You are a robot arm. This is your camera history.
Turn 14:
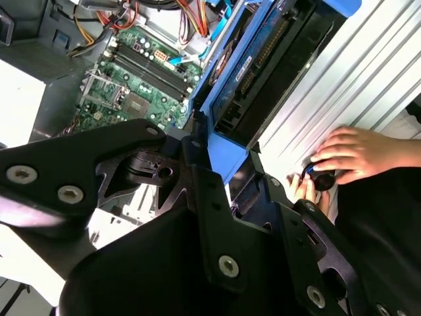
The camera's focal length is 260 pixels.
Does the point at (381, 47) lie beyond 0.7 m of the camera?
no
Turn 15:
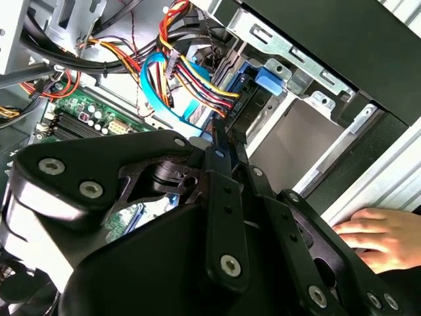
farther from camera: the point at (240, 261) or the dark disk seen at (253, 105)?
the dark disk seen at (253, 105)
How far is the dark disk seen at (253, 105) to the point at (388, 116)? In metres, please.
0.079 m
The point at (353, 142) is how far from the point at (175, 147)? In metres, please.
0.117 m
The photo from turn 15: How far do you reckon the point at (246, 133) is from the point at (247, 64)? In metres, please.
0.045 m
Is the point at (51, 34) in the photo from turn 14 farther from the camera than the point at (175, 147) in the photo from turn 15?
yes
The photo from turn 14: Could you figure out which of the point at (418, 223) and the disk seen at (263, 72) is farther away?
the point at (418, 223)
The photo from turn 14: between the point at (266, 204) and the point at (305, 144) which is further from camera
the point at (305, 144)
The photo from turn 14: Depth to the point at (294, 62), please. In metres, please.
0.127 m
